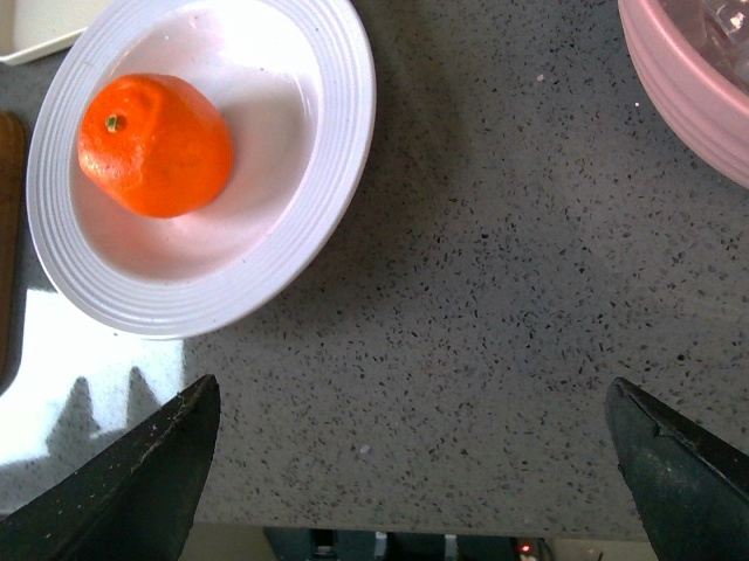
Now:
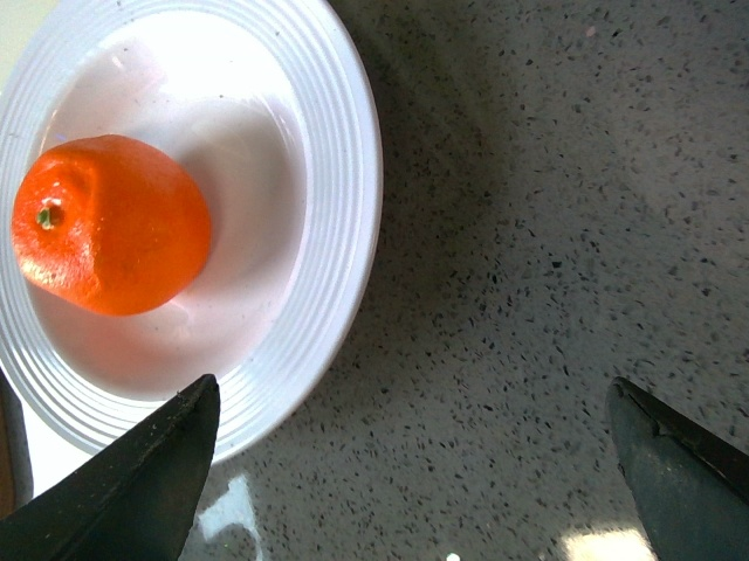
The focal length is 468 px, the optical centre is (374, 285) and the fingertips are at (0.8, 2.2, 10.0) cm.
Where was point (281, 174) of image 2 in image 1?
[296, 136]
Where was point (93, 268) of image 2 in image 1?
[140, 166]
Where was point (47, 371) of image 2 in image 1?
[71, 249]
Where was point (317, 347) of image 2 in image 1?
[291, 262]
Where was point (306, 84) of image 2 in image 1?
[329, 69]
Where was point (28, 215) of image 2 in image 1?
[97, 119]
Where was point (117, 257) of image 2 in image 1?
[160, 163]
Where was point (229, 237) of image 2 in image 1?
[244, 176]
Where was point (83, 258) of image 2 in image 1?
[135, 158]
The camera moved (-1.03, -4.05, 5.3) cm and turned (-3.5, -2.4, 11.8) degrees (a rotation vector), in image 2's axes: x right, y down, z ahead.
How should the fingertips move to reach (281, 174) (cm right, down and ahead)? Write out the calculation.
Same point in image 1: (296, 136)
Lens distortion: small
With the camera's turn undone = (296, 136) rotated by (3.5, 2.4, -11.8) degrees = (282, 123)
Shift in y = 123 - 174 = -51 px
Pixels from centre = 123 - 285 = -162 px
Depth = (focal length * move down - pixels from centre * move ahead) / shift = (468 * (-4.05) - (-162) * 5.3) / (-51) = (-1895.4 - (-858.6)) / (-51) = -1036.8 / (-51) = 20.3 cm
Right of the camera = (x - centre x) * depth / focal length = (281 - 374) * 20.3 / 468 = -4.0 cm
Down from the camera = (y - centre y) * depth / focal length = (174 - 285) * 20.3 / 468 = -4.8 cm
From the fingertips = (right, down, depth) - fingertips = (-4.0, -4.8, 20.3) - (0.8, 2.2, 10.0) = (-4.8, -7.0, 10.3) cm
If I closed now, would that point be between the fingertips? no
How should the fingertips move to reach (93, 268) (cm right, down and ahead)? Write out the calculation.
Same point in image 1: (140, 166)
Lens distortion: small
With the camera's turn undone = (140, 166) rotated by (3.5, 2.4, -11.8) degrees = (139, 187)
Shift in y = 187 - 268 = -81 px
Pixels from centre = 187 - 285 = -98 px
Depth = (focal length * move down - pixels from centre * move ahead) / shift = (468 * (-4.05) - (-98) * 5.3) / (-81) = (-1895.4 - (-519.4)) / (-81) = -1376 / (-81) = 17.0 cm
Right of the camera: about -10.4 cm
Down from the camera: about -0.7 cm
From the fingertips = (right, down, depth) - fingertips = (-10.4, -0.7, 17.0) - (0.8, 2.2, 10.0) = (-11.2, -2.9, 7.0) cm
If I closed now, would that point be between the fingertips? no
